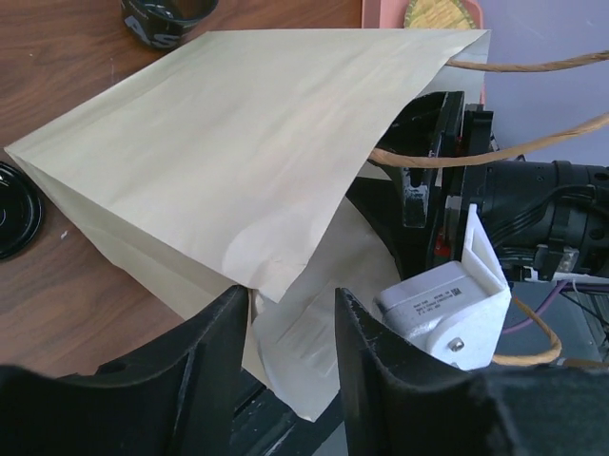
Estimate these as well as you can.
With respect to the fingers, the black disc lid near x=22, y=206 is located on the left.
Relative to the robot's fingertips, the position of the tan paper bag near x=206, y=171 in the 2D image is higher.
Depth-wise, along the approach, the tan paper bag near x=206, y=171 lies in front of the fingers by 6.6 centimetres.
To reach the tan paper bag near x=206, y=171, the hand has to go left.
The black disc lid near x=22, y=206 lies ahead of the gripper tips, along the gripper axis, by 14.9 centimetres.
